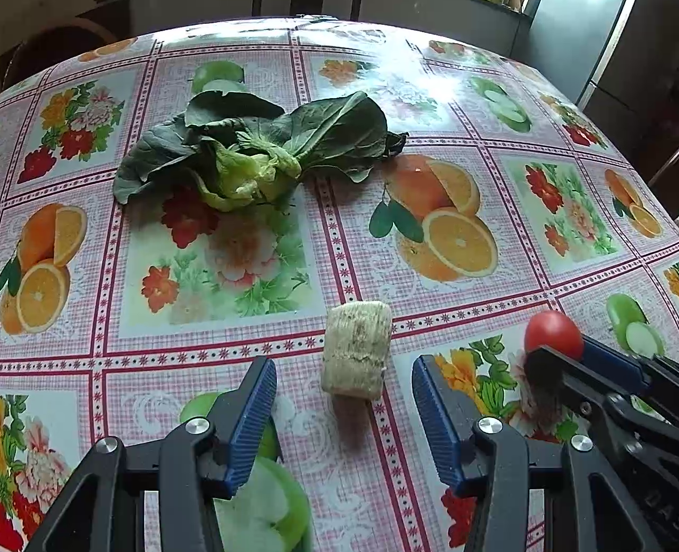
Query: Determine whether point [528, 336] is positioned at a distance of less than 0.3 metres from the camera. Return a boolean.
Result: true
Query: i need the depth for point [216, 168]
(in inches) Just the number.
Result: 6.1
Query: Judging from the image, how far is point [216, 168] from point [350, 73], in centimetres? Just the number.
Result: 15.3
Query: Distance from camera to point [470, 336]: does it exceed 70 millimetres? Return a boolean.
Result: true
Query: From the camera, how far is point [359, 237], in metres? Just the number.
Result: 0.170
